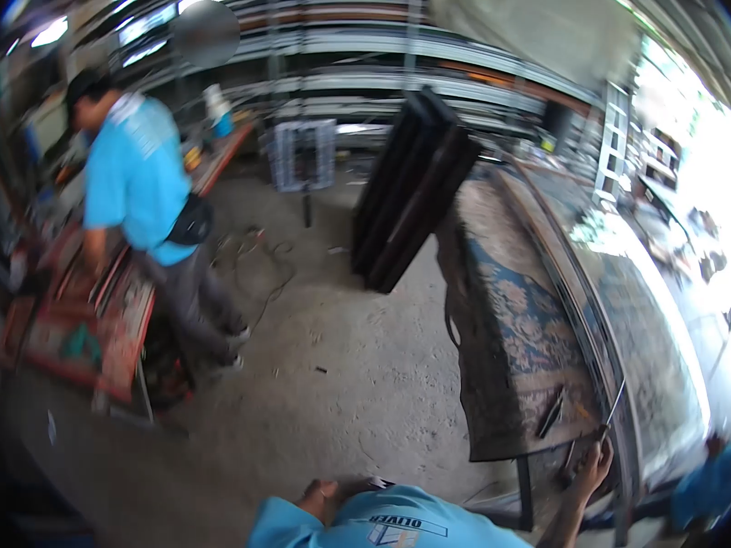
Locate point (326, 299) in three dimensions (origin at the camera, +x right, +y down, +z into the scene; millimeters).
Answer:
(-231, 153, 1679)

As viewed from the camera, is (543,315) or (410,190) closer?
(543,315)

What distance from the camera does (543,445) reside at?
0.56 m

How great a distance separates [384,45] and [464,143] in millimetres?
1335

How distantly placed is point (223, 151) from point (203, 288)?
88.0 centimetres

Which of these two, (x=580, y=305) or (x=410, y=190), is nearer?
(x=580, y=305)

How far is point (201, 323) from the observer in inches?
44.47

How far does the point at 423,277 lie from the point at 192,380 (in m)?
1.57

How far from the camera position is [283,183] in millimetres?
2482

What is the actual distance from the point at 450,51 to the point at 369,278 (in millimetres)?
1964

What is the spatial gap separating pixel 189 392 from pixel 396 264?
1.38 meters

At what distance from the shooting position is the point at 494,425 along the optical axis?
2.331ft

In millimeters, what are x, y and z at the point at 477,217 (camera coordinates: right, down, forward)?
(487, -246, 1144)

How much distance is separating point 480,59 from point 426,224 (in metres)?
1.73

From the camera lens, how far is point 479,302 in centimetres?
91.9

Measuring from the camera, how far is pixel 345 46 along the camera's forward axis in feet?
5.22

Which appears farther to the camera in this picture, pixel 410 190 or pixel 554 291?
pixel 410 190

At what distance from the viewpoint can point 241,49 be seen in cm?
166.4

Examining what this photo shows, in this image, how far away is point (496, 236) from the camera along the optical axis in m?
1.09

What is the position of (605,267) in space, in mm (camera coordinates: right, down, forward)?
(1168, -27, 1005)

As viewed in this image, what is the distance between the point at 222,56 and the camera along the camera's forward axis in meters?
0.51
